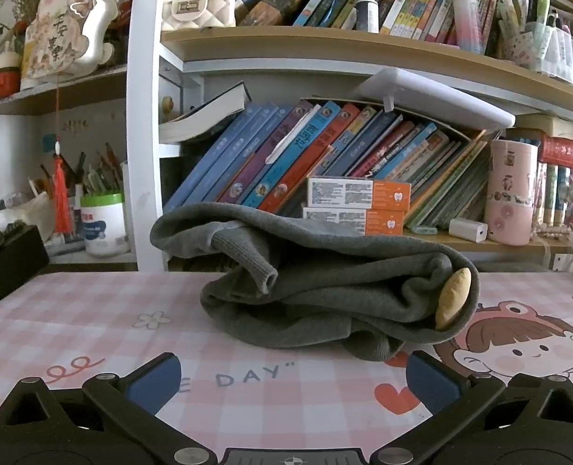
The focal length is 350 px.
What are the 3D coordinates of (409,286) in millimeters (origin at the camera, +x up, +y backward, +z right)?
(-39, -245, 92)

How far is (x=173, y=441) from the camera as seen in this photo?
58 mm

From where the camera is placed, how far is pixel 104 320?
1.025 ft

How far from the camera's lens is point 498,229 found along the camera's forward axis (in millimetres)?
476

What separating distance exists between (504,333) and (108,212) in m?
0.560

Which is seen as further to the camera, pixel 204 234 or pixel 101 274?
pixel 101 274

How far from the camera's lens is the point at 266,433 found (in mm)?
182

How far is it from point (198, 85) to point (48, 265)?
0.447 metres

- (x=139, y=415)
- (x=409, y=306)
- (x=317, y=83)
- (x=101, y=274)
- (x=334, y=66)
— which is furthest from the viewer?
(x=317, y=83)

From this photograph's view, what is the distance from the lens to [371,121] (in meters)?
0.504

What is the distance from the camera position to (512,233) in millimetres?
463

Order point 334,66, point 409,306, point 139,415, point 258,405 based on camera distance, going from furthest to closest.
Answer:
point 334,66, point 409,306, point 258,405, point 139,415

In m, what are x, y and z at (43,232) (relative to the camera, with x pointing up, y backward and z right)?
(0.013, -0.527, -0.449)

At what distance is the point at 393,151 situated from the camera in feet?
1.664

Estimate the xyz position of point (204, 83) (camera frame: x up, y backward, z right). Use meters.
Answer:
(0.319, -0.675, -0.173)

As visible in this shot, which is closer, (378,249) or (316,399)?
(316,399)

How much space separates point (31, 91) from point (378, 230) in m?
0.628

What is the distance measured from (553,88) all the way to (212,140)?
585 mm

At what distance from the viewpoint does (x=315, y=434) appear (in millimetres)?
181

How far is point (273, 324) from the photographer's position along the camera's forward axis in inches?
11.29

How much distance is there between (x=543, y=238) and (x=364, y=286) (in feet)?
1.631

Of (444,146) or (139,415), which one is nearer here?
(139,415)

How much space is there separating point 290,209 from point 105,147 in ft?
1.577
